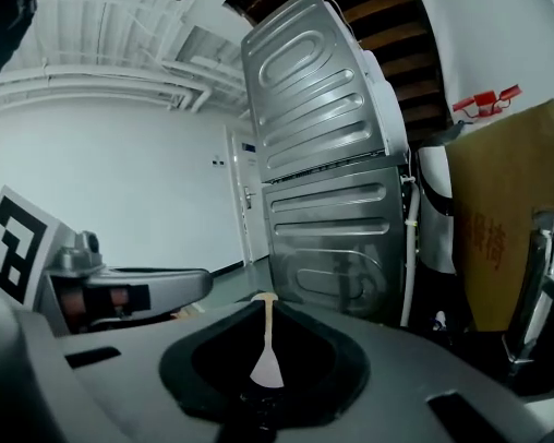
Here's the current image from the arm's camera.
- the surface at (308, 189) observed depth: 0.544 meters
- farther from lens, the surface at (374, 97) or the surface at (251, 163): The surface at (251, 163)
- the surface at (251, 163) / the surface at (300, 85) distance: 2.080 meters
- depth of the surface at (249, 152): 2.443 meters
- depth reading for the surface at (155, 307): 0.094 meters
